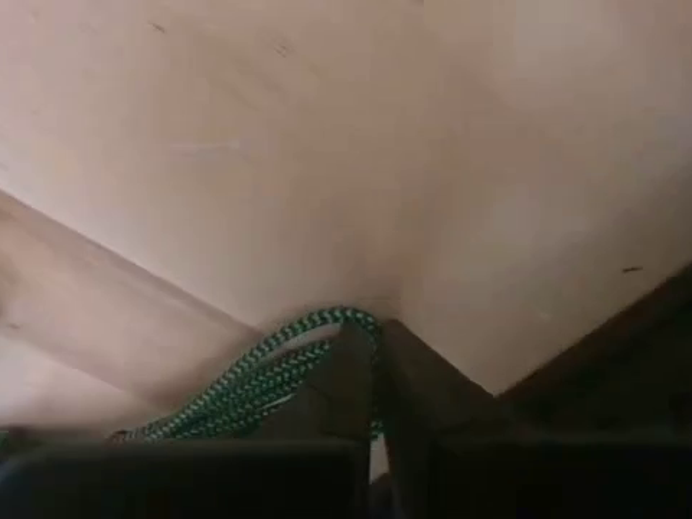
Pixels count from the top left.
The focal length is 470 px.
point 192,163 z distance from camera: 8 centimetres
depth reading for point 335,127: 8 centimetres
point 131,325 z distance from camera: 10 centimetres
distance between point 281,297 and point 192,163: 3 centimetres
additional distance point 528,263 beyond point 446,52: 2 centimetres
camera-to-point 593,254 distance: 9 centimetres
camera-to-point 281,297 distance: 10 centimetres
